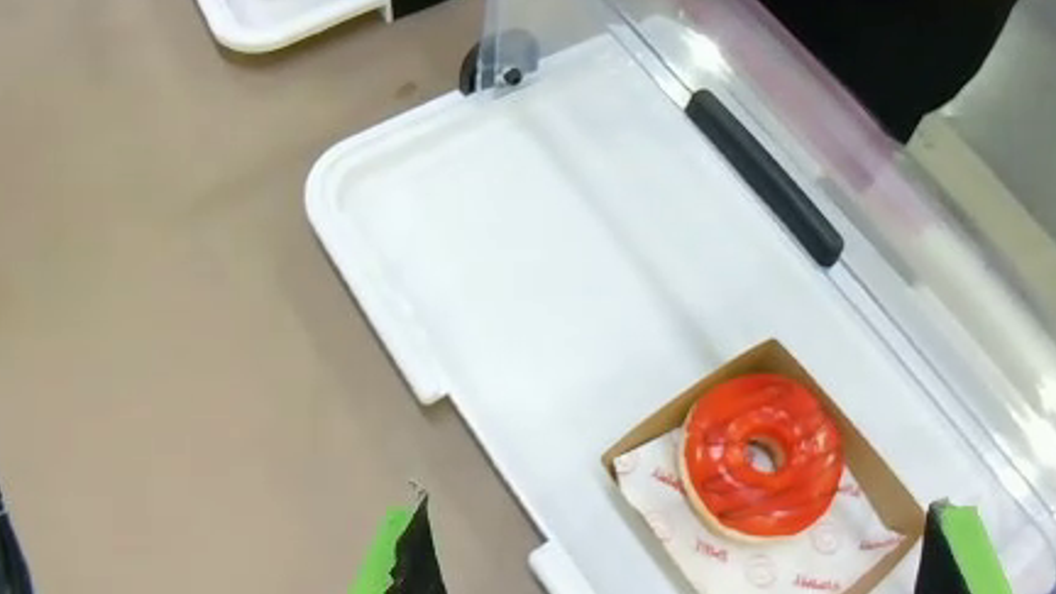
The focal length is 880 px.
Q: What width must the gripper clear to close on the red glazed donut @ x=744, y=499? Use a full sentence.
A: The real width of the red glazed donut @ x=744, y=499 is roughly 8.9 centimeters.
